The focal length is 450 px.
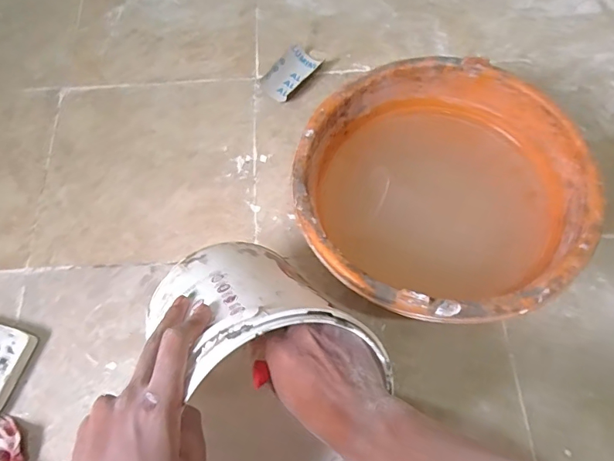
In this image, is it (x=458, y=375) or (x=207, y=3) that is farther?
(x=207, y=3)

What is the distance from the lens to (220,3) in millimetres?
746

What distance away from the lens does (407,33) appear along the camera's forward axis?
2.380ft

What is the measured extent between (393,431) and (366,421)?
20 millimetres

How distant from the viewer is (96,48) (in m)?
0.718

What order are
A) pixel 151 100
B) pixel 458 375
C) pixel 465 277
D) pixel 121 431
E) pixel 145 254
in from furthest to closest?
1. pixel 151 100
2. pixel 145 254
3. pixel 458 375
4. pixel 465 277
5. pixel 121 431

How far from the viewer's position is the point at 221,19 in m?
0.733

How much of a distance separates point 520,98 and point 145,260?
0.479 meters

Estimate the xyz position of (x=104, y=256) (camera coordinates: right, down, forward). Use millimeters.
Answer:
(-265, 34, 591)

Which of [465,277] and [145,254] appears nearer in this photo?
[465,277]

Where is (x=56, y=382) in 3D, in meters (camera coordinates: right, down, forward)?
(-0.297, 0.180, 0.536)

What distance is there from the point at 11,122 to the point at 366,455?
66.8cm

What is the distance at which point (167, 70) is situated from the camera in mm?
705

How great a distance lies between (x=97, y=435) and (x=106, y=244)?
1.174ft

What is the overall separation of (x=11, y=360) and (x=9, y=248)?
15.2 centimetres

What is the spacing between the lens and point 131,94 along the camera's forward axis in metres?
0.682

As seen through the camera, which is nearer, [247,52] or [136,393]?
[136,393]

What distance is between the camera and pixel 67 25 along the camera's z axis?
736 mm

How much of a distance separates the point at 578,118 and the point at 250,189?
48.2 centimetres

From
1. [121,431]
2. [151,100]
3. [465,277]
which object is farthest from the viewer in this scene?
[151,100]

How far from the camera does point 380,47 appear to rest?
0.715 metres

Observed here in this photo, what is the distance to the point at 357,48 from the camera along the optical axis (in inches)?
28.23

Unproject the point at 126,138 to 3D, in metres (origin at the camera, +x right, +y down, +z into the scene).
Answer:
(-0.261, -0.134, 0.654)
